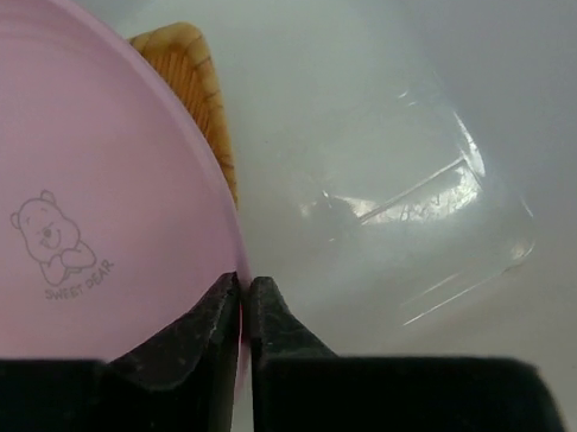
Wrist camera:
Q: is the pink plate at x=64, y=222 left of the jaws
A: Yes
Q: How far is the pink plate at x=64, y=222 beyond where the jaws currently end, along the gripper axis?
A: Around 35 millimetres
